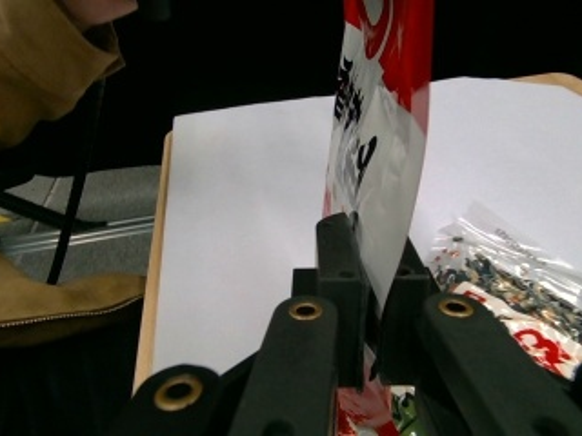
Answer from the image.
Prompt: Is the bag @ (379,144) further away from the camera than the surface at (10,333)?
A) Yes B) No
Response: B

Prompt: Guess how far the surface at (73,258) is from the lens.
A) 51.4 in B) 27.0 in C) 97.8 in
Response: A

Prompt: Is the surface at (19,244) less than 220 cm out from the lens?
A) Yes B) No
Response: A

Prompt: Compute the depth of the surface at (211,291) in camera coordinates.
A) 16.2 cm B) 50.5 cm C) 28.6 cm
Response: C

